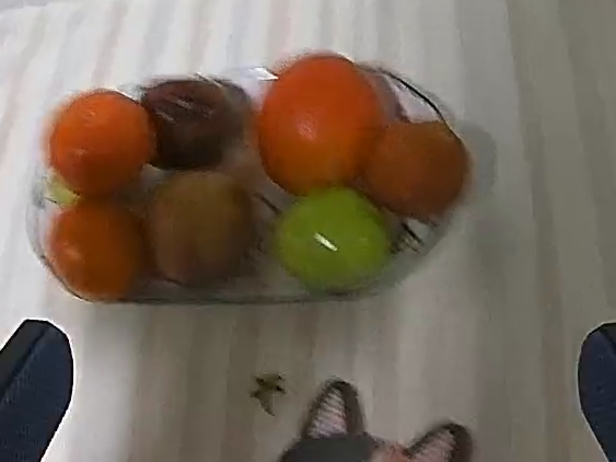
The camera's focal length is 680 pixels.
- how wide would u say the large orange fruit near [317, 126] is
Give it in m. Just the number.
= 0.065
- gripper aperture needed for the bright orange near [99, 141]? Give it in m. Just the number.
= 0.061
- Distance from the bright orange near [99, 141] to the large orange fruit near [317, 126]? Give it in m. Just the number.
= 0.119
